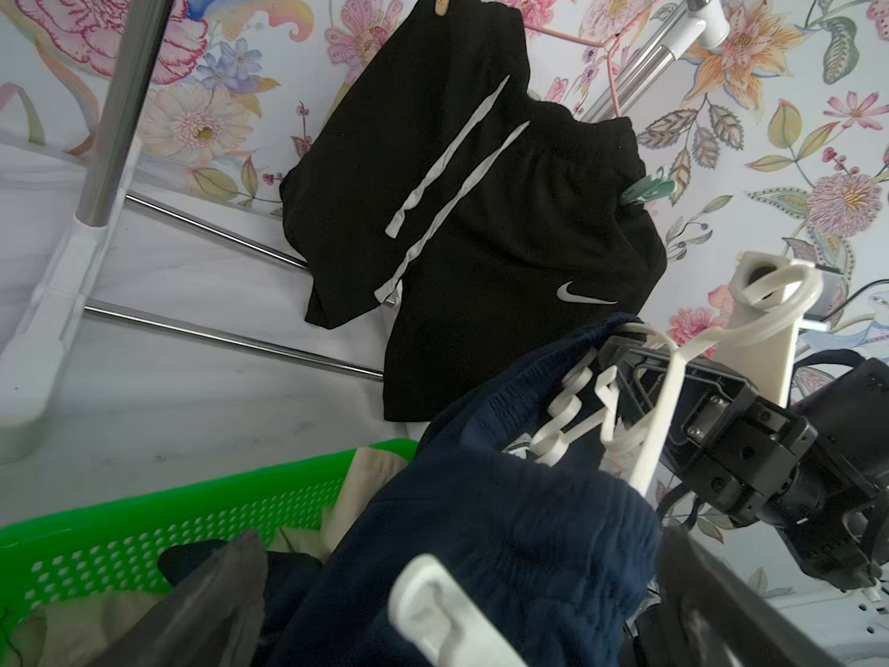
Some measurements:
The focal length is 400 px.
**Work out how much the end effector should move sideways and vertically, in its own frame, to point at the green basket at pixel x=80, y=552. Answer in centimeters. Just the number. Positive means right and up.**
[-20.7, -11.2]

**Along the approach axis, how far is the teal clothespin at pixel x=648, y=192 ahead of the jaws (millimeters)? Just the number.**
350

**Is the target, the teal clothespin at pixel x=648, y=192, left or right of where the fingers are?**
right

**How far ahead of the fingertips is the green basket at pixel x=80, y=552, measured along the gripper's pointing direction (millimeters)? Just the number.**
78

